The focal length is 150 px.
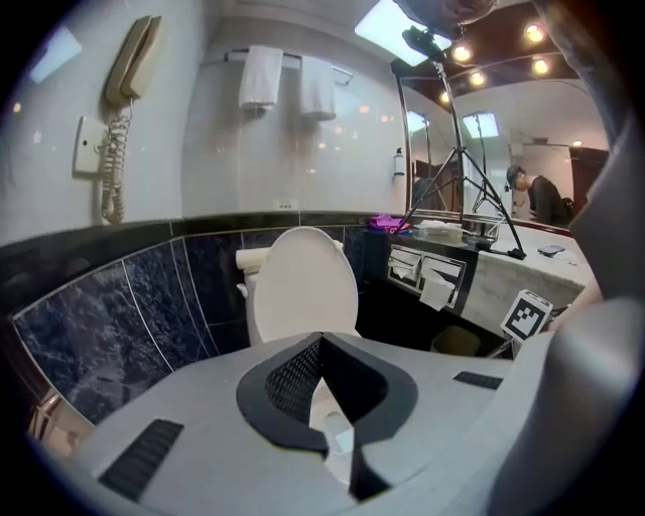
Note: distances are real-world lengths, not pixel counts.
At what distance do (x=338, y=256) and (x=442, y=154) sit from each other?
1.133 meters

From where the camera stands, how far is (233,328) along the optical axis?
626 mm

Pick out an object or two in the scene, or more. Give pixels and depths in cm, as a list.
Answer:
- lid (301, 282): 46.9 cm

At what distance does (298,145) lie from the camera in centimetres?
55.2

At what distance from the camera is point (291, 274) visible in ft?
1.498

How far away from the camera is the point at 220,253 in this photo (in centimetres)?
53.7

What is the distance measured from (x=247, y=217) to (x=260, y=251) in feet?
0.477

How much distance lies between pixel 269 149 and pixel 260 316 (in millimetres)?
605

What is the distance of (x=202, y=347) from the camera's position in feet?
1.500

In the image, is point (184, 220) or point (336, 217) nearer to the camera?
point (184, 220)

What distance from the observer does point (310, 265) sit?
0.482 metres

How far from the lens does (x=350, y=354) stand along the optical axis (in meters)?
0.076

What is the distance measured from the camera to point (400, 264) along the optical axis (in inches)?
23.58

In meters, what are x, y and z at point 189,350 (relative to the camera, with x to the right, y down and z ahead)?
(-0.425, 0.310, 0.361)

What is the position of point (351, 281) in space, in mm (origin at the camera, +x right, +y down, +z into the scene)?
(112, 92, 532)

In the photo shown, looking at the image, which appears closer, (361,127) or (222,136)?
(222,136)

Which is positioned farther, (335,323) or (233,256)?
(233,256)

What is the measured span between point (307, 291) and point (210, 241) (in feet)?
1.376
